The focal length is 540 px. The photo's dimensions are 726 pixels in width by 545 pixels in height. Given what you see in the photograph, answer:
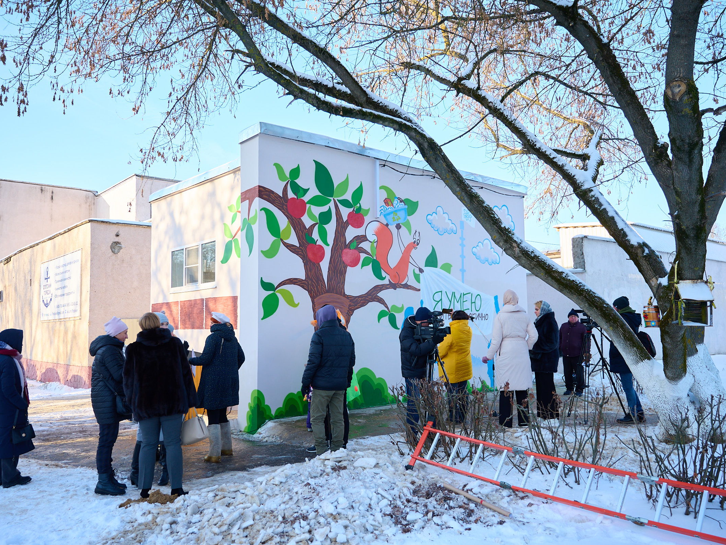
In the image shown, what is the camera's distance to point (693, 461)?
3.79 metres

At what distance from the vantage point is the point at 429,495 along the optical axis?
418cm

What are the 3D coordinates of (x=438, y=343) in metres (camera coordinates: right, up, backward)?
(0.86, -0.80, -6.10)

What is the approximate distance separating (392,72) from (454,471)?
576 cm

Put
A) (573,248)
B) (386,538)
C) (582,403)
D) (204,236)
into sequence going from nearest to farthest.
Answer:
(386,538), (582,403), (204,236), (573,248)

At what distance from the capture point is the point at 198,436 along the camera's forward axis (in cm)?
521

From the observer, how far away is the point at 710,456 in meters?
3.79

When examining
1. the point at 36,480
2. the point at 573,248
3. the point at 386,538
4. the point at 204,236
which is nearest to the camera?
the point at 386,538

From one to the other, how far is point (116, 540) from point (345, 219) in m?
6.09

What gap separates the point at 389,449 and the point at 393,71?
5.31 m

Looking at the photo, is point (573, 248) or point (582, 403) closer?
point (582, 403)

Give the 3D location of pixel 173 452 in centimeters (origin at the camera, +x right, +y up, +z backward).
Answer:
(-164, -155, -465)

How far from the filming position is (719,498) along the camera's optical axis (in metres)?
3.71

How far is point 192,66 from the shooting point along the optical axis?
714 centimetres

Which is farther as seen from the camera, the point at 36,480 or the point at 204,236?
the point at 204,236

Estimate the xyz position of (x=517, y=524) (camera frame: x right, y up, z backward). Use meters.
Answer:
(1.06, -1.72, -3.68)

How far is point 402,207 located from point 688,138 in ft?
16.5

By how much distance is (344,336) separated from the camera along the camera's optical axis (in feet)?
19.4

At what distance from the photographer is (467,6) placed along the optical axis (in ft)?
22.6

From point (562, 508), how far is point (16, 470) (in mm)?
4919

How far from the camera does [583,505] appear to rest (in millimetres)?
3734

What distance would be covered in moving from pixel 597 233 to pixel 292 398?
1400 centimetres

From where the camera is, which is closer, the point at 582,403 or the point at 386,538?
the point at 386,538
